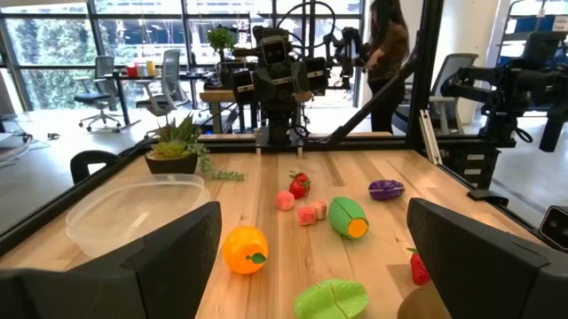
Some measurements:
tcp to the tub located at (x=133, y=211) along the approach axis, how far 31.6 centimeters
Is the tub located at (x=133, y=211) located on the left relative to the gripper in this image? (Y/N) Y
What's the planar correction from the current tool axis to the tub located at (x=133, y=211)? 26.2 centimeters left, then 18.0 centimeters down
